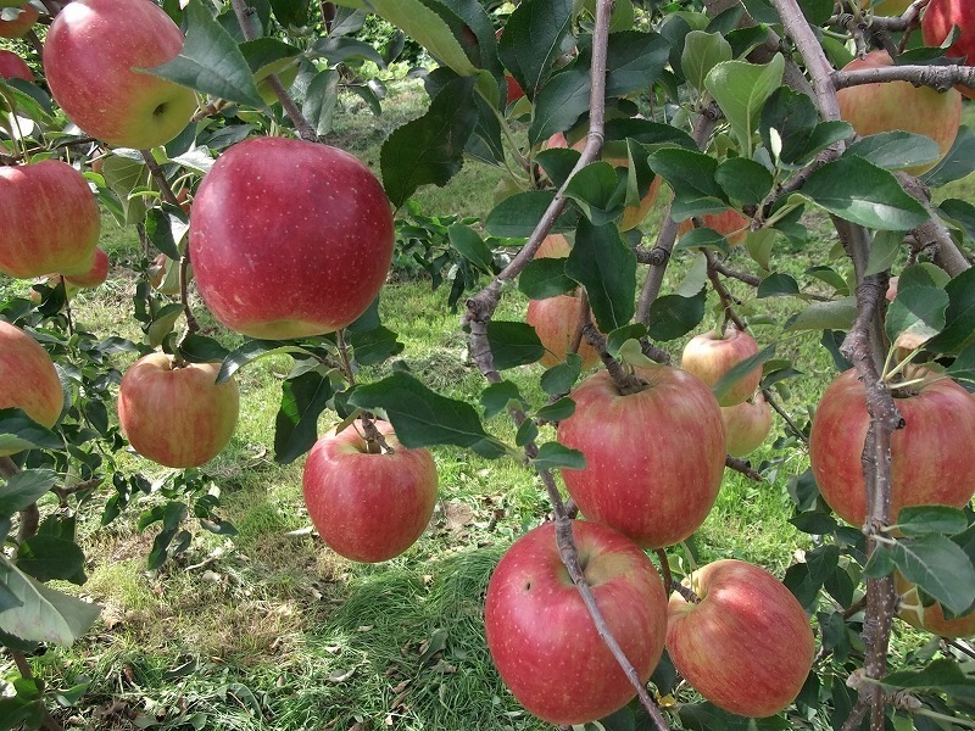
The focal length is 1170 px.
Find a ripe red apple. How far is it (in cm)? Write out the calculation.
Position in the image: (289, 238)
Endpoints: (189, 243), (391, 233)
Span in the image = sqrt((391 - 189)**2 + (243 - 233)**2) = 202 px
Real span ~ 9.1 cm
Distance from the camera = focal length * real span / span in the image = 1170 * 9.1 / 202 = 52.7 cm
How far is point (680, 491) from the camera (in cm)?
54.0
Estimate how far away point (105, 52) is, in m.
0.563
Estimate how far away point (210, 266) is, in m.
0.529
